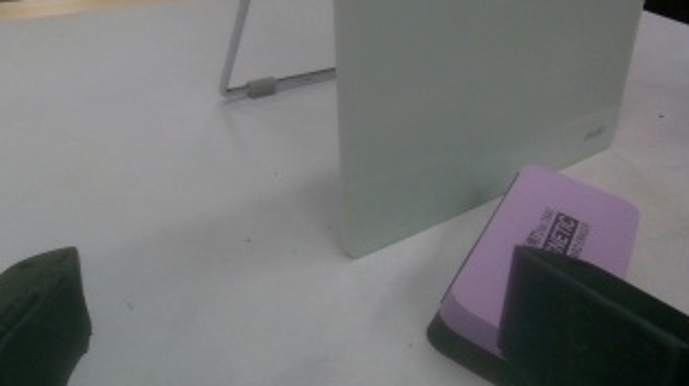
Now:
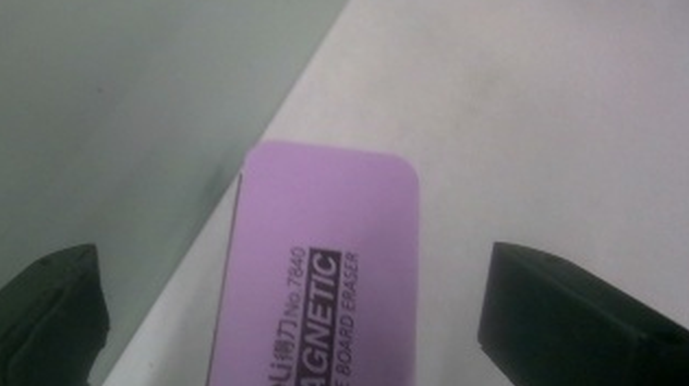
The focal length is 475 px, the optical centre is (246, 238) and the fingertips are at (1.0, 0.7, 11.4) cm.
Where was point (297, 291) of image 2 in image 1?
[546, 224]
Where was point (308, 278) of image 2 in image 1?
[555, 222]
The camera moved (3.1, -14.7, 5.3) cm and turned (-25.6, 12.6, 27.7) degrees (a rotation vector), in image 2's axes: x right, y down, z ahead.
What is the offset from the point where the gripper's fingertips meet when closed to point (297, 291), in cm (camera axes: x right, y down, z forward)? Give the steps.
Same point in image 1: (546, 224)
Lens distortion: small
With the camera's turn undone = (546, 224) rotated by (25.6, -12.6, -27.7) degrees = (362, -117)
Parallax in y = -117 - 291 = -408 px
Pixels from centre = -117 - 238 = -355 px
Depth = (focal length * move down - pixels from centre * move ahead) / parallax = (475 * (-14.7) - (-355) * 5.3) / (-408) = (-6982.5 - (-1881.5)) / (-408) = -5101 / (-408) = 12.5 cm
Right of the camera = (x - centre x) * depth / focal length = (297 - 246) * 12.5 / 475 = 1.3 cm
Down from the camera = (y - centre y) * depth / focal length = (291 - 238) * 12.5 / 475 = 1.4 cm
From the fingertips = (right, down, depth) - fingertips = (1.3, 1.4, 12.5) - (1.0, 0.7, 11.4) = (0.3, 0.7, 1.1) cm
Between the fingers? maybe
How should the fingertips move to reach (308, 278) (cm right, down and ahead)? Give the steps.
Same point in image 1: (555, 222)
Lens distortion: small
With the camera's turn undone = (555, 222) rotated by (25.6, -12.6, -27.7) degrees = (370, -124)
Parallax in y = -124 - 278 = -402 px
Pixels from centre = -124 - 238 = -362 px
Depth = (focal length * move down - pixels from centre * move ahead) / parallax = (475 * (-14.7) - (-362) * 5.3) / (-402) = (-6982.5 - (-1918.6)) / (-402) = -5063.9 / (-402) = 12.6 cm
Right of the camera = (x - centre x) * depth / focal length = (308 - 246) * 12.6 / 475 = 1.6 cm
Down from the camera = (y - centre y) * depth / focal length = (278 - 238) * 12.6 / 475 = 1.1 cm
From the fingertips = (right, down, depth) - fingertips = (1.6, 1.1, 12.6) - (1.0, 0.7, 11.4) = (0.6, 0.4, 1.2) cm
Between the fingers? maybe
